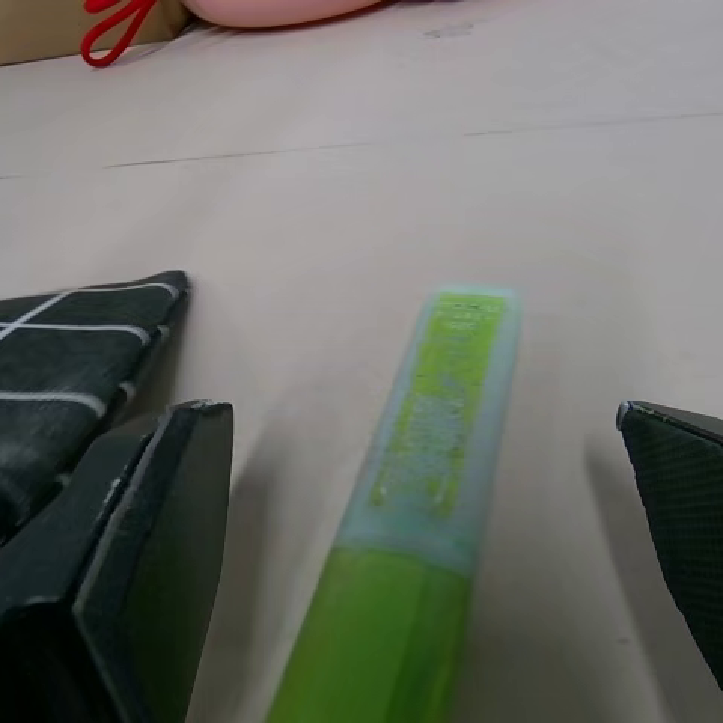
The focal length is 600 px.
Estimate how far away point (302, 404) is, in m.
0.131
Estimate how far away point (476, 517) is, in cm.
9.9
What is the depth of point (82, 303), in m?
0.151
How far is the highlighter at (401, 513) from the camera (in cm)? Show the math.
Actual span ~ 2.2 cm
Edges: (352, 495), (479, 543)
Span in pixels = sqrt((479 - 352)**2 + (543 - 495)**2) = 136 px
Depth = focal length * actual span / span in pixels = 600 * 2.2 / 136 = 9.7 cm
